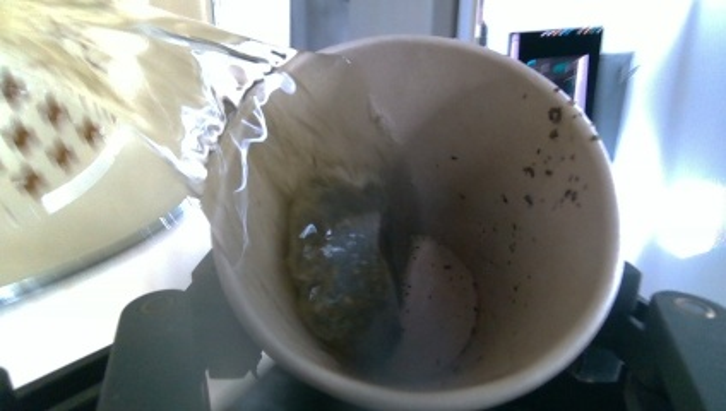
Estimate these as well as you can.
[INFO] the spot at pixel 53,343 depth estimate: 0.211 m
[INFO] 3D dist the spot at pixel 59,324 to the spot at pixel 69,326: 0.006 m
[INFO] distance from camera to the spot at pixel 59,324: 0.213 m
